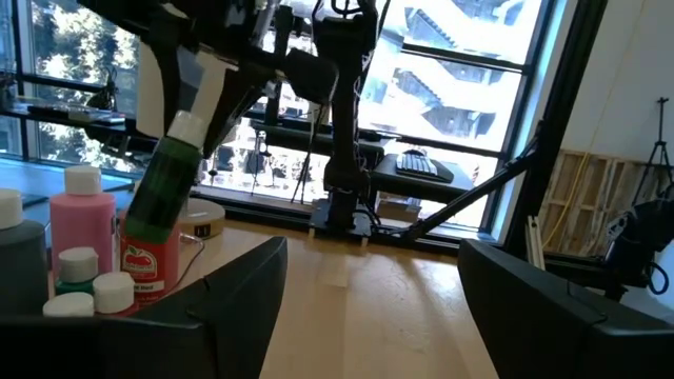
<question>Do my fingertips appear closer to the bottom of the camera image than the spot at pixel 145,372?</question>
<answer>no</answer>
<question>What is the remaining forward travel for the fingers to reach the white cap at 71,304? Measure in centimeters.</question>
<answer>approximately 9.4 centimeters</answer>
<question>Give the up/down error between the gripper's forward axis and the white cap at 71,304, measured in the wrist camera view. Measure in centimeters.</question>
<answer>down: 9.6 centimeters</answer>
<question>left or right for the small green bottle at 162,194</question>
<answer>left</answer>
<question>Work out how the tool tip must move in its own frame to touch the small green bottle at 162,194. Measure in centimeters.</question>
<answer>left: 13.9 centimeters / down: 2.9 centimeters / forward: 13.3 centimeters</answer>
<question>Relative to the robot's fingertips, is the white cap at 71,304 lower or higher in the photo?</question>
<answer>lower</answer>
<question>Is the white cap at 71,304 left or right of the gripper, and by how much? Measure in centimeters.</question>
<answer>left: 19.5 centimeters</answer>
